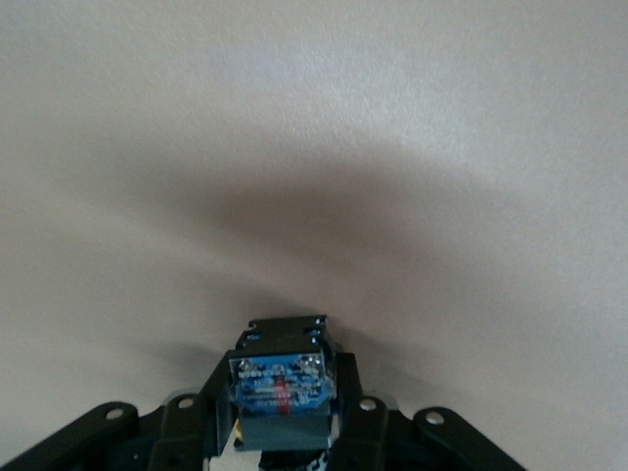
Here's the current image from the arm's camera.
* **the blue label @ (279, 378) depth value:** 132 mm
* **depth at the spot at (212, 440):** 118 mm
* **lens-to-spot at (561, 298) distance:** 145 mm
